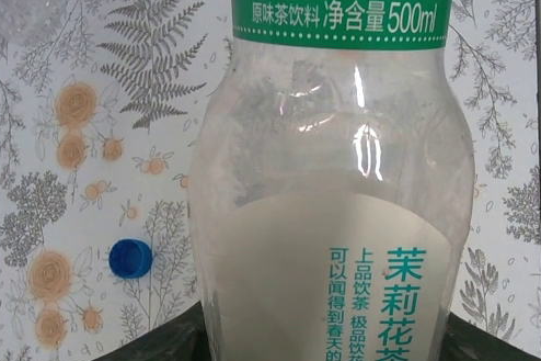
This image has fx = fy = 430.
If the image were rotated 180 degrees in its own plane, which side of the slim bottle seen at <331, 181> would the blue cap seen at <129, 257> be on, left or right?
Right.
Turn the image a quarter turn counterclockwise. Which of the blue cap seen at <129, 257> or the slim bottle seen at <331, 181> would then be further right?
The blue cap.
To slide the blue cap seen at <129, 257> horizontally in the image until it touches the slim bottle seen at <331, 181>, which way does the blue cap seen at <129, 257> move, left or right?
Right.
